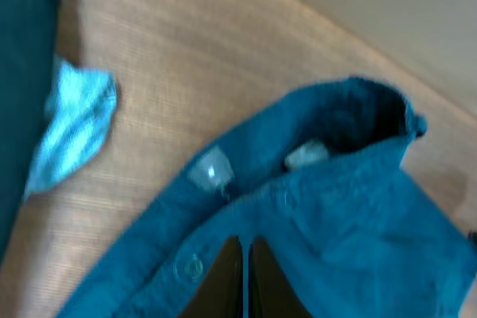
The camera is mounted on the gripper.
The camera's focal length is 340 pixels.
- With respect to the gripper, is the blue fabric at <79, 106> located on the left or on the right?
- left
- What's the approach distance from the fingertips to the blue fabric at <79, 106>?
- 13.0 cm
